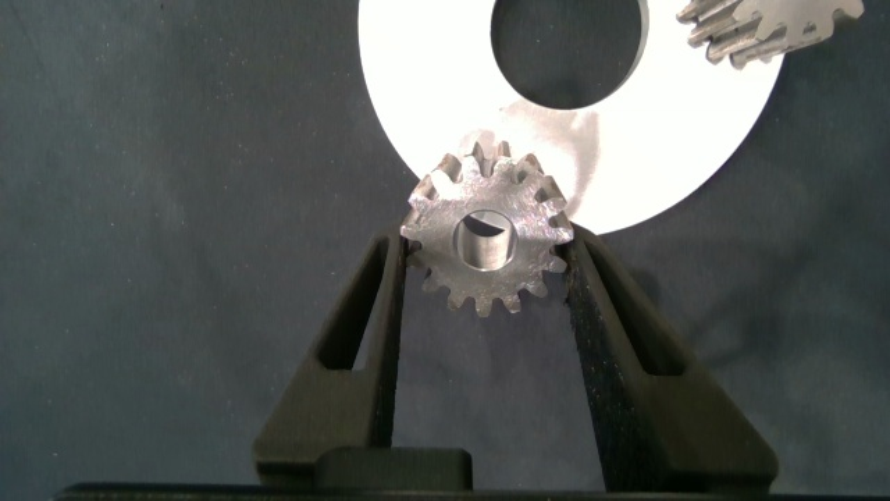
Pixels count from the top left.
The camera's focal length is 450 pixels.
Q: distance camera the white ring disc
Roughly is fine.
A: around 15 cm
